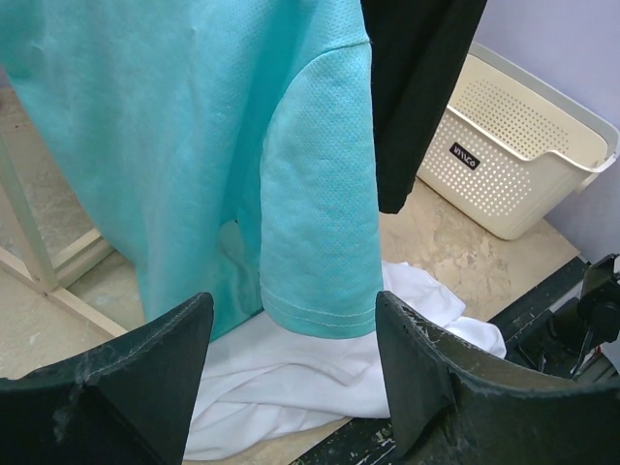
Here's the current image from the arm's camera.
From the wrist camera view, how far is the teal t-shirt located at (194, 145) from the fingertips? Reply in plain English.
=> 9.6cm away.
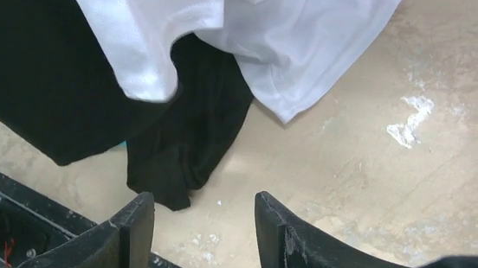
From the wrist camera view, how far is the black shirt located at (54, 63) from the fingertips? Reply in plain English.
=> 19.8cm away.
